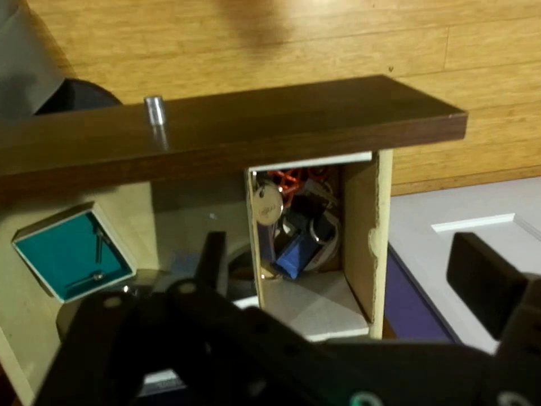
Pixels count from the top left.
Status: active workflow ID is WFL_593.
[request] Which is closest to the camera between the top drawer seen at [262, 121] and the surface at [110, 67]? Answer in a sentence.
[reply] It looks like the top drawer seen at [262, 121] is nearer.
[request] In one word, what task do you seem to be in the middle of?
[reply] Reaching
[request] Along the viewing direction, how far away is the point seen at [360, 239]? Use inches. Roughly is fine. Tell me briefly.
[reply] About 13 inches.
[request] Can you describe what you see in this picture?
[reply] An open drawer with a dark wooden front holds a small teal-lined box and a compartment of jumbled small items, above a light wooden floor, with black gripper parts in the foreground.
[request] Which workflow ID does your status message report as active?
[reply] The active workflow ID is WFL_593.
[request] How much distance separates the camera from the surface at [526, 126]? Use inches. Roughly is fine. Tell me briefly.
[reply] Approximately 59 inches.
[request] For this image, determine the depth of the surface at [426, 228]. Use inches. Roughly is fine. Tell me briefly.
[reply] About 52 inches.
